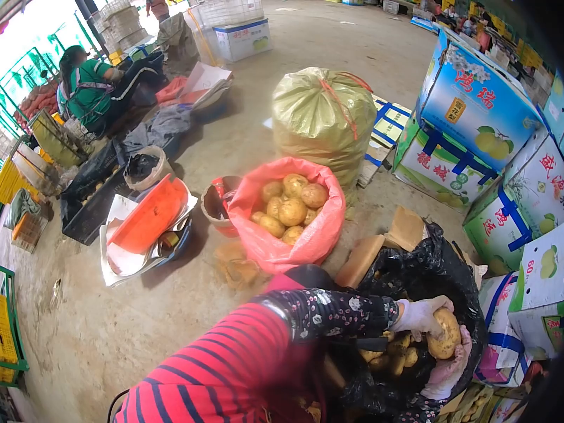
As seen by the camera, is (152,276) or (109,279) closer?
(109,279)

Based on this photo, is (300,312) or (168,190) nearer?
(300,312)

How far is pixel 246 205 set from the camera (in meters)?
0.555

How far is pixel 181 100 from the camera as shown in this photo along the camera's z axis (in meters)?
1.167

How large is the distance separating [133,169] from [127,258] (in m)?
0.455

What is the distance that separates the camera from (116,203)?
73.5 cm

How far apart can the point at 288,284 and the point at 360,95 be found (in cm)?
48.2

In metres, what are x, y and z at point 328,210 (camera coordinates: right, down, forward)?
(0.102, -0.002, 0.469)

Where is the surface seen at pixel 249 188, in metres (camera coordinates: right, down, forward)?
(-0.083, -0.060, 0.553)

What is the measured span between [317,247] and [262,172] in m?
0.254

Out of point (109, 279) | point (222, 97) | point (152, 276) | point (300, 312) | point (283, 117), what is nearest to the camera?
point (300, 312)

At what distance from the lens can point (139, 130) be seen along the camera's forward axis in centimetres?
106.4

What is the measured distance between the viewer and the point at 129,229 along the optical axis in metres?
0.569

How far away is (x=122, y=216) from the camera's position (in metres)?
0.763

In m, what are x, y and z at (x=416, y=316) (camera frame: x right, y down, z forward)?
(0.230, 0.171, 0.280)

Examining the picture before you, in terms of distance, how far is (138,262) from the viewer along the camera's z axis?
0.658 meters

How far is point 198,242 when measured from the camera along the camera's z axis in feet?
2.826

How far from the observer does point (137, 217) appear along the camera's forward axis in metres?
0.566

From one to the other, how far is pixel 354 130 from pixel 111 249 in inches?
36.25

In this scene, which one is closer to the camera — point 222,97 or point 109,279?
point 109,279

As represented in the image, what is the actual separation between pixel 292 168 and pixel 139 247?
0.566 metres

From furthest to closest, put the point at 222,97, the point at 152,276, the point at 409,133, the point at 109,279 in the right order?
the point at 222,97 → the point at 409,133 → the point at 152,276 → the point at 109,279

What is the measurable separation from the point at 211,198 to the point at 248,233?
1.256ft
